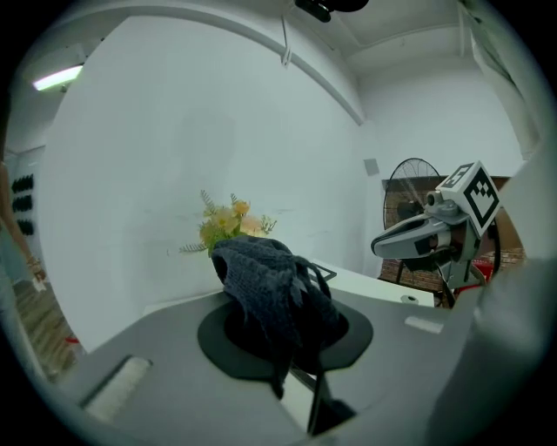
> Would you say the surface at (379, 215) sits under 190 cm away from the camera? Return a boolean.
True
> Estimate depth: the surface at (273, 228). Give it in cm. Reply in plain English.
From where the picture was taken, the surface at (273, 228) is about 58.0 cm away.
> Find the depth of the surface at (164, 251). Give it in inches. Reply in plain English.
The distance from the camera to the surface at (164, 251) is 12.9 in.
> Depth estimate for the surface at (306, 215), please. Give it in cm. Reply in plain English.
The estimated depth of the surface at (306, 215) from the camera is 71.0 cm.
